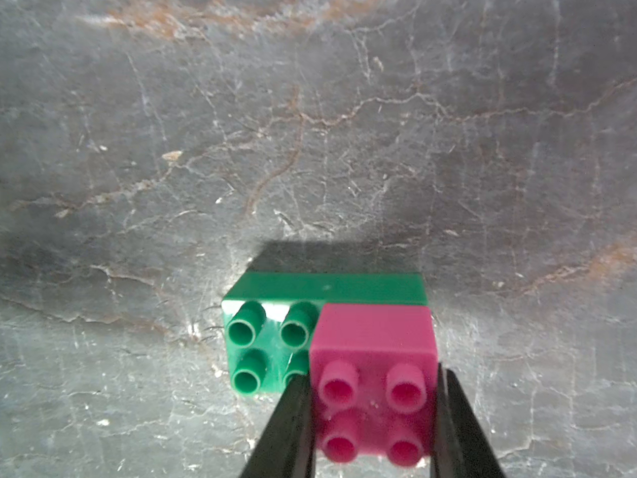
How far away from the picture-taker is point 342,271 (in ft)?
0.404

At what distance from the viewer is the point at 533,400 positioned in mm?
125

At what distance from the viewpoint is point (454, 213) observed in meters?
0.109

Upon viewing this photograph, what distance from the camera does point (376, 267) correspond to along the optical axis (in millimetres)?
120

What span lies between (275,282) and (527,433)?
0.113m

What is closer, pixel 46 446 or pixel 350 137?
pixel 350 137

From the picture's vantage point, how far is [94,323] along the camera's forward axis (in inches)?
5.89

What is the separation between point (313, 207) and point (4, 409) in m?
0.161

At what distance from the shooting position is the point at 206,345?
0.143m

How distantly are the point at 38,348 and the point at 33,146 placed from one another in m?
0.077

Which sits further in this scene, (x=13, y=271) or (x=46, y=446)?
(x=46, y=446)

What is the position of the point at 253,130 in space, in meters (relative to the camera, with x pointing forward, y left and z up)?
(0.114, 0.021, 0.034)

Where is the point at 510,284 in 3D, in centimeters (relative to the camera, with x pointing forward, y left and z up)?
(11.3, -6.8, -1.5)

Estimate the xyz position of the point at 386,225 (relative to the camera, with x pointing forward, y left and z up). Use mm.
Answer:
(115, -24, 5)

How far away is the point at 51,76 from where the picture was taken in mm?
122

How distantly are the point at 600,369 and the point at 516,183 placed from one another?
7.5 centimetres

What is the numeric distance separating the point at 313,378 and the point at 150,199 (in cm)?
8.4

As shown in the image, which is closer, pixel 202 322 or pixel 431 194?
pixel 431 194

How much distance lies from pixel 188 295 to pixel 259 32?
9.0cm

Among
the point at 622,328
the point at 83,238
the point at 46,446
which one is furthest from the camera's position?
the point at 46,446

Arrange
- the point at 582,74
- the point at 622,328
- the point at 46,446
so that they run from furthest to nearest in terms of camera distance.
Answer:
the point at 46,446
the point at 622,328
the point at 582,74

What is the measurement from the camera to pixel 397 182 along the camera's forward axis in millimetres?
110

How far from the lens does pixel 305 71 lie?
0.345 ft
